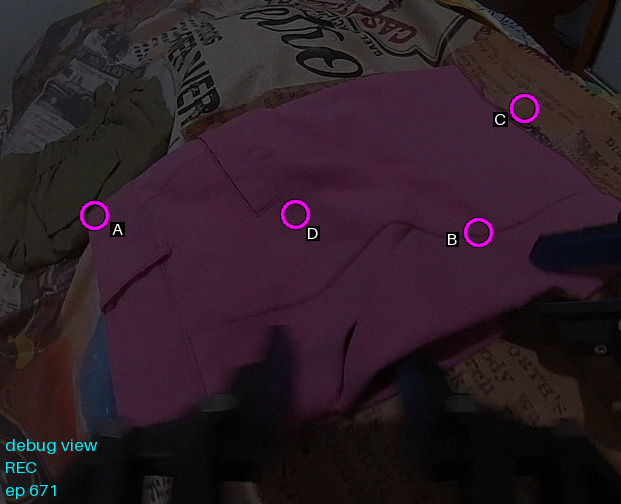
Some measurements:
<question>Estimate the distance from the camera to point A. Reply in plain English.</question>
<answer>Point A is at a depth of 21.1 cm.</answer>
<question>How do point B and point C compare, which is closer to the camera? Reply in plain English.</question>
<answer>For point B versus point C, closer to the camera is point B.</answer>
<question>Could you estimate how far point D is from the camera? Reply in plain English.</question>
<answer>The picture puts point D at a depth of 16.3 cm.</answer>
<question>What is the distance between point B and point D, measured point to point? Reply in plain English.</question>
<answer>Taking depth into account, point B and point D are 8.5 cm apart.</answer>
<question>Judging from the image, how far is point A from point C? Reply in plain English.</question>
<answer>Between point A and point C, the distance is 38.7 cm.</answer>
